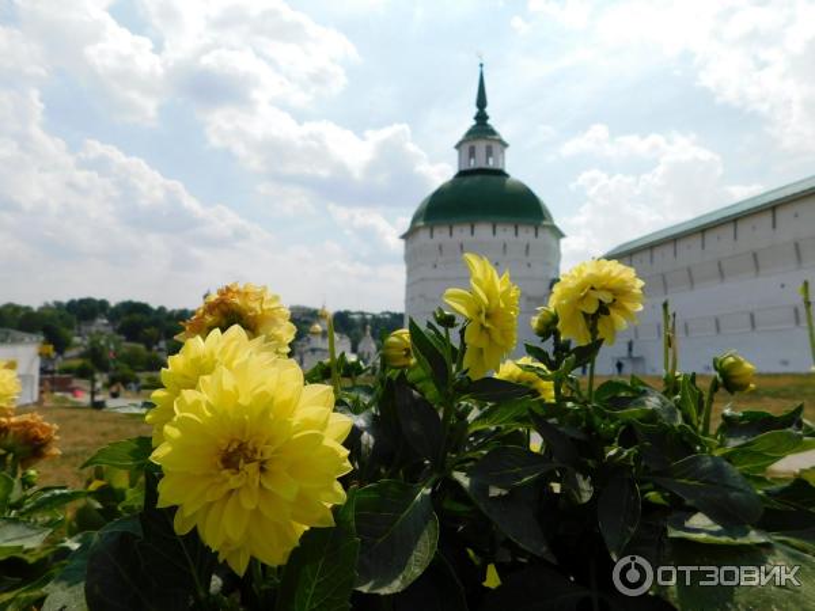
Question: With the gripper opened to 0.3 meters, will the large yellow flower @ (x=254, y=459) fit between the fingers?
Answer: yes

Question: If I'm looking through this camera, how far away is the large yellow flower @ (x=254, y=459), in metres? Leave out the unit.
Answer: 0.372

